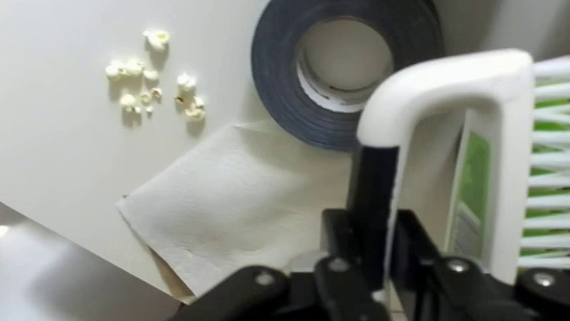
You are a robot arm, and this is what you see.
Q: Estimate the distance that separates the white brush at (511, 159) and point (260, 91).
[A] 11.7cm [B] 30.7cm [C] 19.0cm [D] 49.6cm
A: [B] 30.7cm
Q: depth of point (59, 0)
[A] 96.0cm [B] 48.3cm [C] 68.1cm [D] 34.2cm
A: [B] 48.3cm
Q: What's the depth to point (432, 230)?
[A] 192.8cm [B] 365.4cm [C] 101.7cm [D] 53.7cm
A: [D] 53.7cm
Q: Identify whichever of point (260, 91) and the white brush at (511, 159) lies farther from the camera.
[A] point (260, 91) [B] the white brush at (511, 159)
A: [A] point (260, 91)
